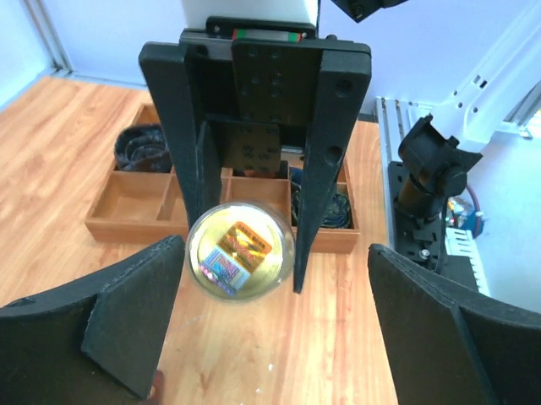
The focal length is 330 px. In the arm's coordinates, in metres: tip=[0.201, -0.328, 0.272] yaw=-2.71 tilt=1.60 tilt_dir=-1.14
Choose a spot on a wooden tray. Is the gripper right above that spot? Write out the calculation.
Wooden tray: at (138, 207)
Where the gripper would land: (274, 246)
Error right in the image ≈ -0.201 m
Error up in the image ≈ 0.228 m
Image right, in the arm's axes = (cos(yaw), sin(yaw)) = (cos(-2.71), sin(-2.71)) = (-0.908, -0.418)
Image up, in the arm's axes = (-sin(yaw), cos(yaw)) = (0.418, -0.908)
Move = error right * image right + error up * image up = -0.201 * (-0.908, -0.418) + 0.228 * (0.418, -0.908) = (0.278, -0.123) m
New position = tip + move = (0.201, -0.328) + (0.278, -0.123) = (0.479, -0.451) m
Length of the move = sqrt(0.278^2 + (-0.123)^2) = 0.304 m
Lined up (within 0.02 m)? 0.304 >= 0.02, so no
